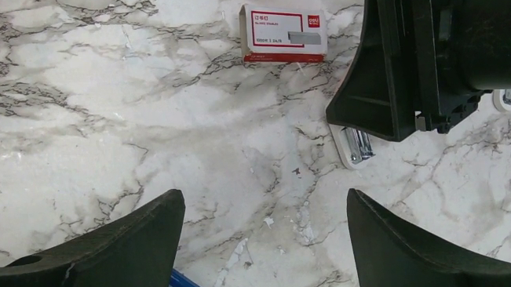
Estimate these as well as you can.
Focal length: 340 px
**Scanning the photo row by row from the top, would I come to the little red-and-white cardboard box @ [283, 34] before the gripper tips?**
Yes.

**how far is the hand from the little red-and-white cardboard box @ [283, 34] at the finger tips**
The distance from the fingertips to the little red-and-white cardboard box @ [283, 34] is 16.2 centimetres.

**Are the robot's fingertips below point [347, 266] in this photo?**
No.

